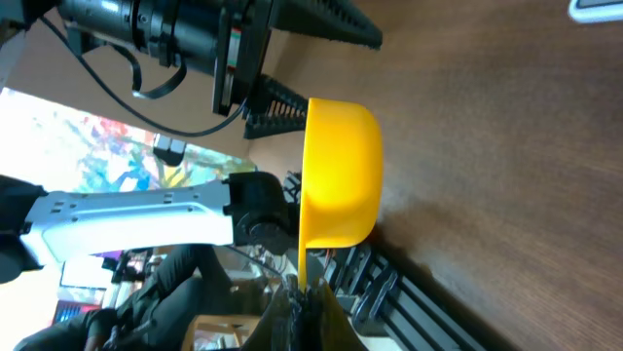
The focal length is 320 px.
[request] Depth reading at the point at (452,50) in centimetres?
[reply] 35.9
[request] The point at (400,54) — depth in centimetres?
[reply] 43.6
[request] The point at (52,310) is how far from the camera in centimetres?
[reply] 197.0
[request] how much further back is the point at (136,271) compared to the point at (342,334)
(Unit: centimetres)
[reply] 179.7
[request] In terms of distance from the camera, does the point at (330,315) exceed the point at (541,47)? True or false?
[reply] False.
[request] What distance is there between the point at (452,50) and the point at (136,271) in centimetres?
[reply] 203.7
